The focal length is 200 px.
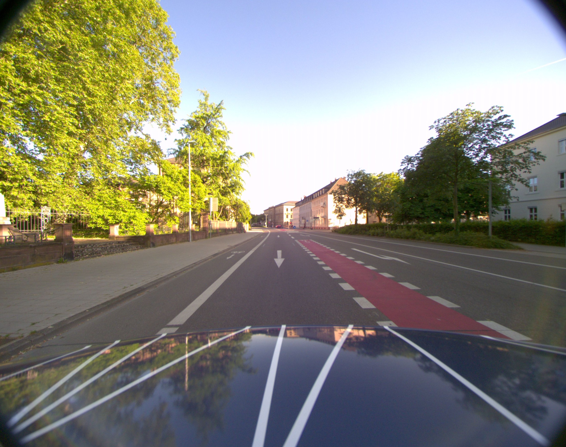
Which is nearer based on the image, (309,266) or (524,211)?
(309,266)

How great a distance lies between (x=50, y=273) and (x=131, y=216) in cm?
955

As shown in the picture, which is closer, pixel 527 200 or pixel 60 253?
pixel 60 253

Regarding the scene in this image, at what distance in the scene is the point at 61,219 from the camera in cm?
2564

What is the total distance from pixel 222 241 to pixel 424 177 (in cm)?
1843

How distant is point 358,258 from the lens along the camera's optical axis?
9315 millimetres

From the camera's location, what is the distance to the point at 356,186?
30370 millimetres

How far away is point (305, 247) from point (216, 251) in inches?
236

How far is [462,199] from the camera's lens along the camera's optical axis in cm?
2433

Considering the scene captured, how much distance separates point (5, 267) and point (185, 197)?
10333 millimetres

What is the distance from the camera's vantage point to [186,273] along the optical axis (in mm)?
6965

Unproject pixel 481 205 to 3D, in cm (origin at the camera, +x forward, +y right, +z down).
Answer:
(2384, 2363, -237)

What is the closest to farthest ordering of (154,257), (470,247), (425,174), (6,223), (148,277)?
(148,277), (154,257), (6,223), (470,247), (425,174)

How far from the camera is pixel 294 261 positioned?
9008mm

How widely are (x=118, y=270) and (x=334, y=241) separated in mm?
15851

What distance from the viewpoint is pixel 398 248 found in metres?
13.3

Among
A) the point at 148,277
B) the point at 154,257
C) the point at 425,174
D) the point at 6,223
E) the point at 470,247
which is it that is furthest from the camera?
the point at 425,174

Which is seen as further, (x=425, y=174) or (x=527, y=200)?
(x=527, y=200)

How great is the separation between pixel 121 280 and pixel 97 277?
974 millimetres

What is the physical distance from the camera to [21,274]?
627 centimetres

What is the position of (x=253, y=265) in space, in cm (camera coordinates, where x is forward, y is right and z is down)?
(818, -124, 164)

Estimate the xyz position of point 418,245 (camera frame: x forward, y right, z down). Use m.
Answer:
(15.18, 10.27, 1.52)

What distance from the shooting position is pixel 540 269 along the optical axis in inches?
280
